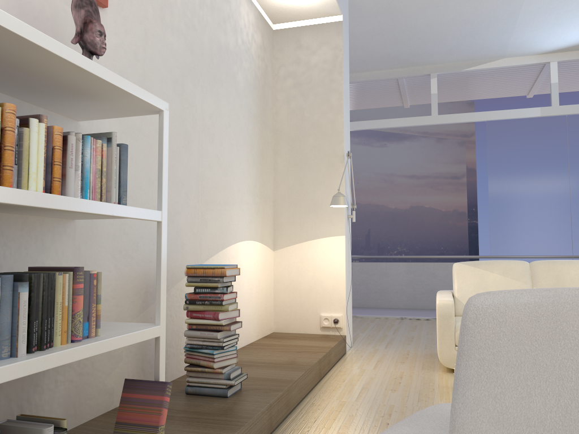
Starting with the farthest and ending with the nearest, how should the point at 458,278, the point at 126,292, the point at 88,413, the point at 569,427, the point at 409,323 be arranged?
the point at 409,323, the point at 458,278, the point at 126,292, the point at 88,413, the point at 569,427

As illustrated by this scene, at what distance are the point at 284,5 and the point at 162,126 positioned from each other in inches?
122

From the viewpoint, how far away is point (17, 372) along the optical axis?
4.38ft

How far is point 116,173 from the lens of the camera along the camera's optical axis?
188 centimetres

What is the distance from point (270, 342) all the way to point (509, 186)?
4.26 meters

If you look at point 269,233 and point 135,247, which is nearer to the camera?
point 135,247

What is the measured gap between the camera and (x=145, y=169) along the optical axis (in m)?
2.77

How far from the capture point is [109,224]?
8.06ft

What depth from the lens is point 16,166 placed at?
1.44m

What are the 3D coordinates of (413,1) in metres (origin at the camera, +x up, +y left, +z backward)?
(2.28, -1.31, -5.31)

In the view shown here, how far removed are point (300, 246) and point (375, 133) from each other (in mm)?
8355

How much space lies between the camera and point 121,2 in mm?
2594

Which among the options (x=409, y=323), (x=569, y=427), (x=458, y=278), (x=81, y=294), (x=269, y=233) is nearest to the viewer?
(x=569, y=427)

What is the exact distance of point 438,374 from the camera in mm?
3815

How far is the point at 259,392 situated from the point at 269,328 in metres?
2.02

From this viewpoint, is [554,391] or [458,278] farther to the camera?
[458,278]

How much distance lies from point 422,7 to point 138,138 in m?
3.99

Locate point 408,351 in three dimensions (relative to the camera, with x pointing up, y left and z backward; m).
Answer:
(-1.27, -1.12, -4.73)

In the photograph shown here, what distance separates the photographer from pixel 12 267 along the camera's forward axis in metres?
1.89

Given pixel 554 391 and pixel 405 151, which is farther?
pixel 405 151

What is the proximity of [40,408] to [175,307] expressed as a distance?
1114 millimetres

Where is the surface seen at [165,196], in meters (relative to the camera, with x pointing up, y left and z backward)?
(0.09, 0.52, -2.09)

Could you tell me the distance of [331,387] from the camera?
11.3ft
